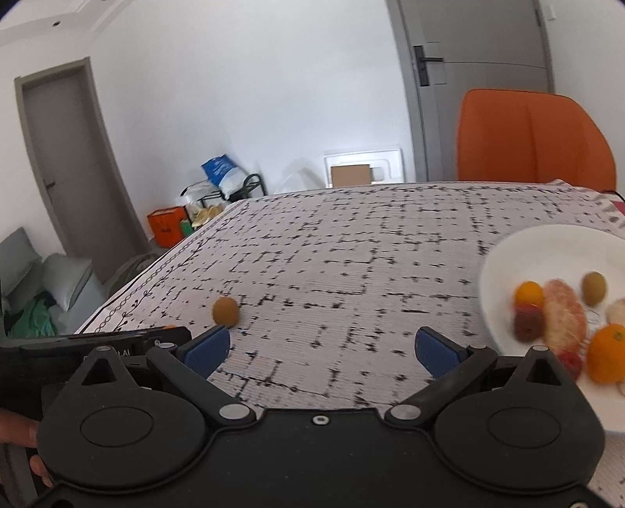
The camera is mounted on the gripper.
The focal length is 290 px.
**Need depth of the spot at (258, 61) from the camera. Roughly is fine.**
5 feet.

**Pick the nearer of the spot at (254, 95) and the spot at (177, 188).**
The spot at (254, 95).

**What's the depth of the spot at (227, 59) in this frame? Roughly is fine.**
5 feet.

**The spot at (304, 143) is how far from the spot at (560, 258)? Roughly is fine.**
6 feet.

**the camera and the spot at (560, 258) less than 0.4 feet apart? Answer yes or no.**
No.

**Estimate depth: the spot at (304, 143). Roughly is fine.**
6 feet.

**what is distance of the spot at (309, 99) to the camera
Roughly is fine.**
5 feet.

